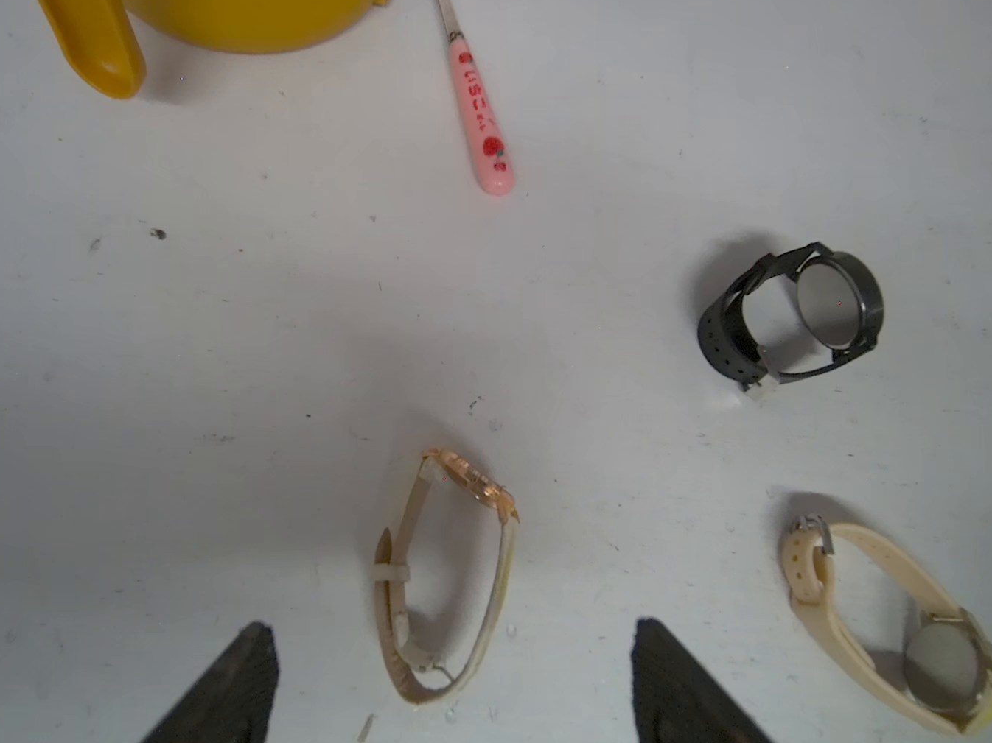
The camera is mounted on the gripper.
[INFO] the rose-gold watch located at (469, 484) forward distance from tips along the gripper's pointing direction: 6.7 centimetres
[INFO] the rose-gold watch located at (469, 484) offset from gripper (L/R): right 0.7 centimetres
